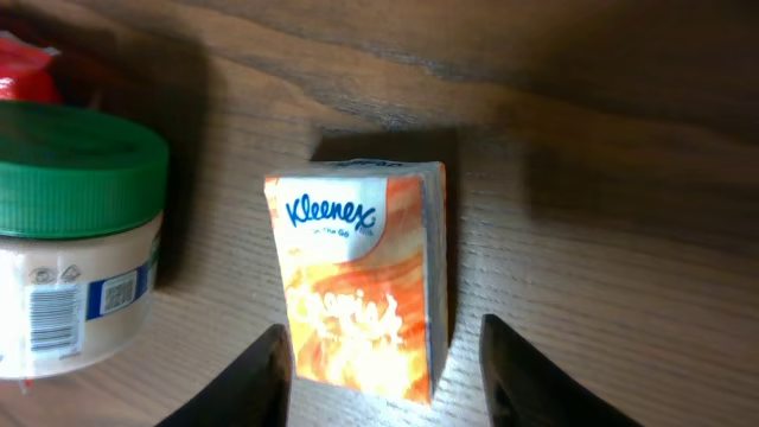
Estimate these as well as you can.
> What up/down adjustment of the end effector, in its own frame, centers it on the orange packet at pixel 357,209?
You'd move 2.9 centimeters up.
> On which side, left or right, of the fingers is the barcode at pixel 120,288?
Left, I think.
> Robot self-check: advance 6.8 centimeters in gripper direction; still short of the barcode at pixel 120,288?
no
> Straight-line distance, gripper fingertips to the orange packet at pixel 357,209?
I estimate 3.7 centimeters.
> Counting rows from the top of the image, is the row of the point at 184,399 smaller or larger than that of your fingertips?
The row number is larger for the point at 184,399.
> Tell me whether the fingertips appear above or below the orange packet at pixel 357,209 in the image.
In the image, the fingertips are below the orange packet at pixel 357,209.
